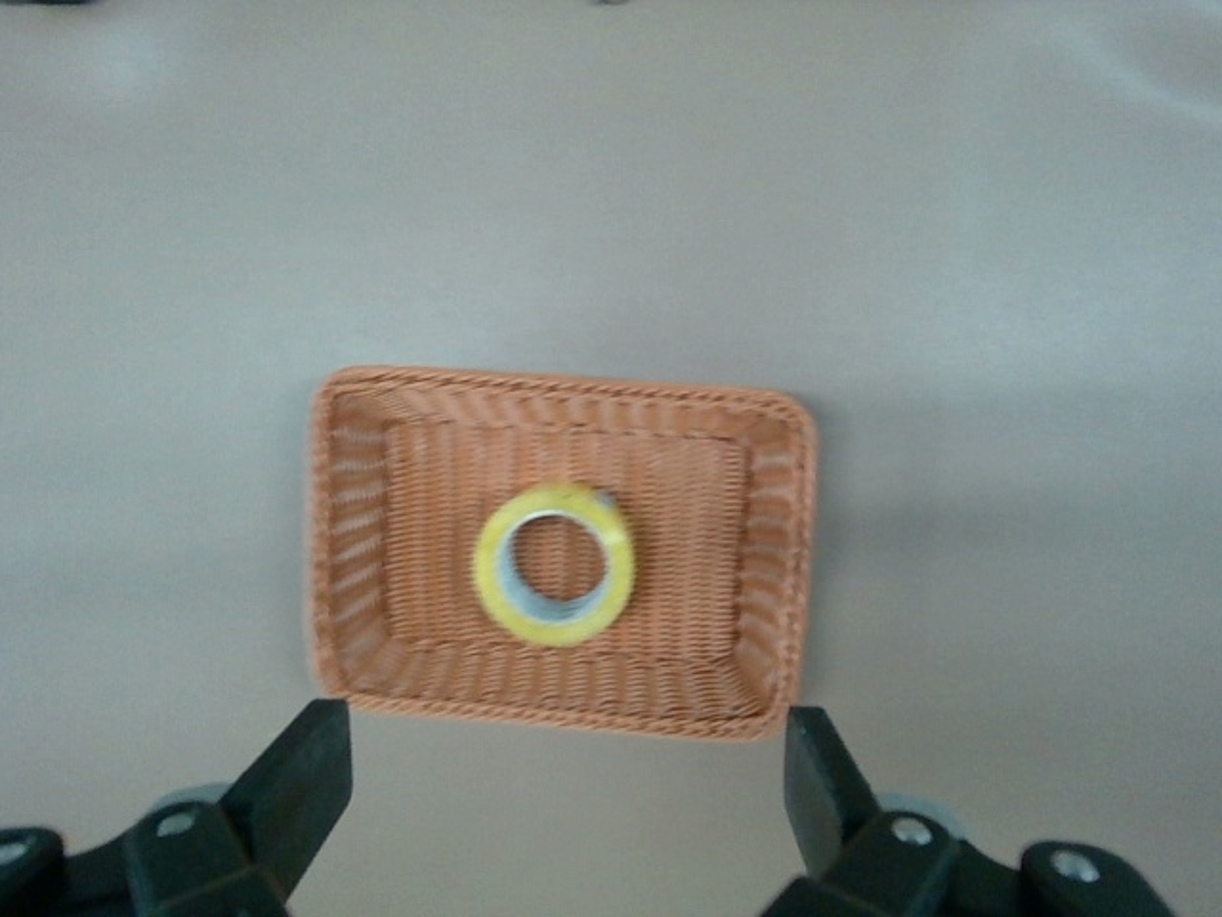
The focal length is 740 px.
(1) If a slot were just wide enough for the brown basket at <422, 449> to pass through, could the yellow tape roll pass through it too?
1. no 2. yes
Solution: 2
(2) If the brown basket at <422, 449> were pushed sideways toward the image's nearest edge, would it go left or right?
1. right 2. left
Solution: 2
